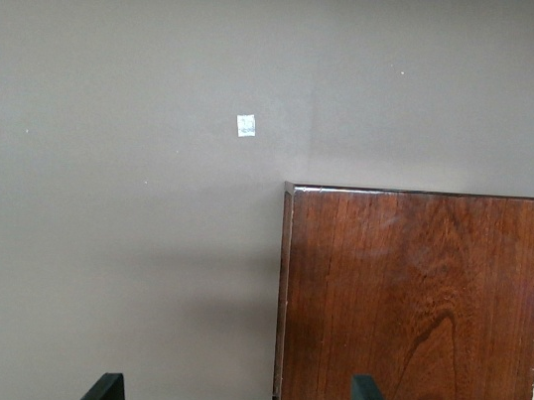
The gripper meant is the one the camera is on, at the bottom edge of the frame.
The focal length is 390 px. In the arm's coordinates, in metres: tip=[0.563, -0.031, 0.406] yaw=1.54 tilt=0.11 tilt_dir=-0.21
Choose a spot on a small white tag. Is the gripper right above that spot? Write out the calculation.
Small white tag: pixel (245, 121)
Where the gripper would land: (261, 230)
Offset right in the picture ≈ -0.019 m
Offset up in the picture ≈ 0.156 m
Picture right, in the arm's axes = (cos(yaw), sin(yaw)) = (cos(1.54), sin(1.54)) = (0.031, 1.000)
Picture up, in the arm's axes = (-sin(yaw), cos(yaw)) = (-1.000, 0.031)
Move = offset right × picture right + offset up × picture up = -0.019 × (0.031, 1.000) + 0.156 × (-1.000, 0.031) = (-0.157, -0.014) m
New position = tip + move = (0.563, -0.031) + (-0.157, -0.014) = (0.406, -0.045) m
Length of the move = √((-0.157)² + (-0.014)²) = 0.158 m
Lined up (within 0.02 m)? 0.158 ≥ 0.02, so no
